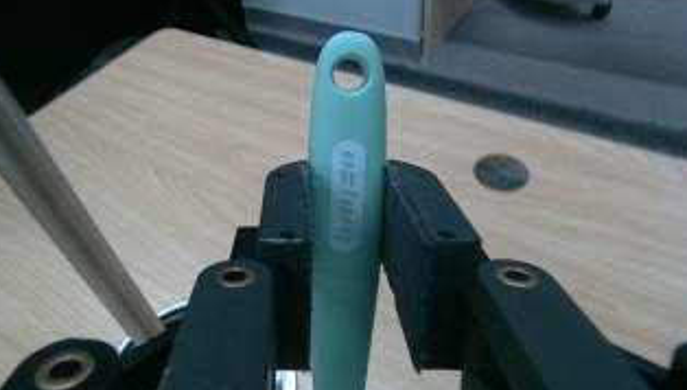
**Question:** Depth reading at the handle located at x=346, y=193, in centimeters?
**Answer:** Roughly 10.3 cm from the viewpoint.

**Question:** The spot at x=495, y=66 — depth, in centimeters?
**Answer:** It's 159.9 cm away.

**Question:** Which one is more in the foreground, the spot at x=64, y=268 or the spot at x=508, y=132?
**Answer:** Should be the spot at x=64, y=268.

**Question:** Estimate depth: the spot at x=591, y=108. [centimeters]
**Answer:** Somewhere near 142.6 cm.

